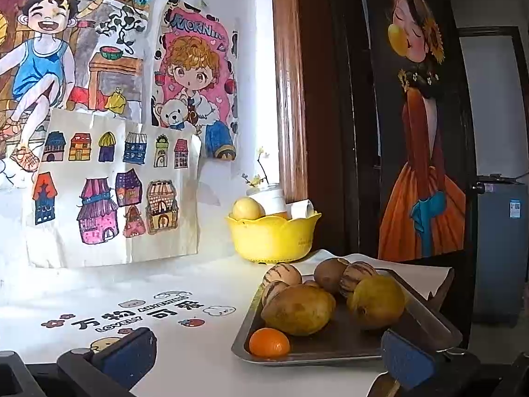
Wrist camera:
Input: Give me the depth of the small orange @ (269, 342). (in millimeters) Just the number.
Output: 275
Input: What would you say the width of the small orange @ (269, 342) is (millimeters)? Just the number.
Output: 34
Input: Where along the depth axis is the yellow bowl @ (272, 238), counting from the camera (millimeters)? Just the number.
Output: 684
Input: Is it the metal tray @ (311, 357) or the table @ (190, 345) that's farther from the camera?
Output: table
